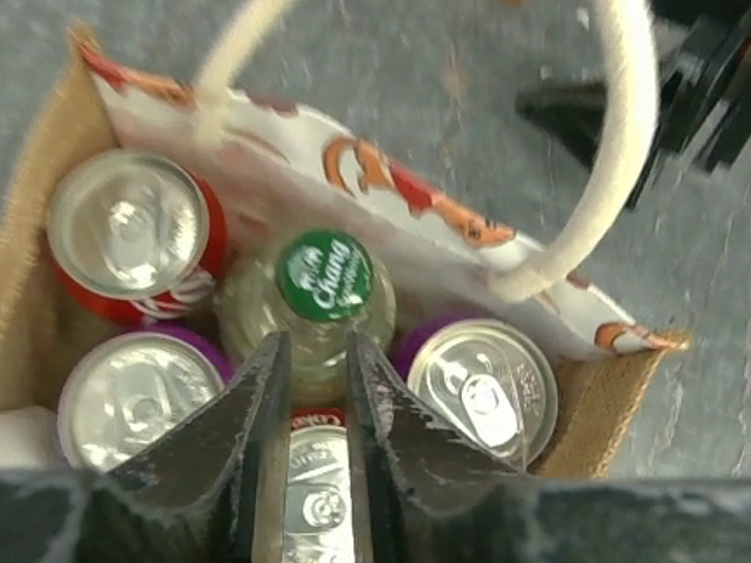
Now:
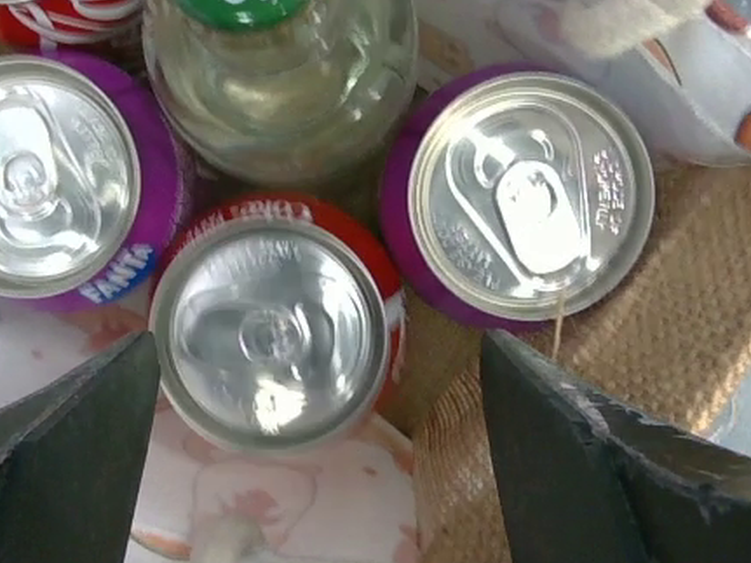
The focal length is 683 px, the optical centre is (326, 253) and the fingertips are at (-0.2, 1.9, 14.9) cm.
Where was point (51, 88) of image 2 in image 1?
[163, 351]
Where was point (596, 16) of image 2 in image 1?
[508, 281]
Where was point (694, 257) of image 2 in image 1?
[587, 419]
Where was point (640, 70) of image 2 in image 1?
[535, 307]
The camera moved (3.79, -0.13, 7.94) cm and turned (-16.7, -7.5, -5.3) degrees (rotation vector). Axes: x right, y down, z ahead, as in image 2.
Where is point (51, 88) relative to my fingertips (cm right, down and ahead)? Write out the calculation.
In image 1: (163, 351)
Lens distortion: small
Corrected for the turn = (163, 351) rotated by (16.7, 7.5, 5.3) degrees = (256, 139)
Shift in x = 256 - 51 = 205 px
Pixels from centre = 256 - 326 = -70 px
Depth = (focal length * move right - pixels from centre * move ahead) / shift = (683 * 3.79 - (-70) * 7.94) / 205 = (2588.57 - (-555.8)) / 205 = 3144.37 / 205 = 15.3 cm
Right of the camera = (x - centre x) * depth / focal length = (51 - 326) * 15.3 / 683 = -6.2 cm
Down from the camera = (y - centre y) * depth / focal length = (88 - 253) * 15.3 / 683 = -3.7 cm
Offset = (right, down, depth) - fingertips = (-6.2, -3.7, 15.3) - (-0.2, 1.9, 14.9) = (-6.0, -5.6, 0.4) cm
Between the fingers? no
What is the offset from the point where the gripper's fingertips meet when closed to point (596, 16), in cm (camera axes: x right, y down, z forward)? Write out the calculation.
In image 1: (508, 281)
Lens distortion: small
Corrected for the turn = (508, 281) rotated by (16.7, 7.5, 5.3) degrees = (621, 98)
Shift in y = 98 - 16 = 82 px
Pixels from centre = 98 - 253 = -155 px
Depth = (focal length * move down - pixels from centre * move ahead) / shift = (683 * (-0.13) - (-155) * 7.94) / 82 = (-88.79 - (-1230.7)) / 82 = 1141.91 / 82 = 13.9 cm
Right of the camera = (x - centre x) * depth / focal length = (596 - 326) * 13.9 / 683 = 5.5 cm
Down from the camera = (y - centre y) * depth / focal length = (16 - 253) * 13.9 / 683 = -4.8 cm
Offset = (right, down, depth) - fingertips = (5.5, -4.8, 13.9) - (-0.2, 1.9, 14.9) = (5.7, -6.7, -1.0) cm
Between the fingers? no
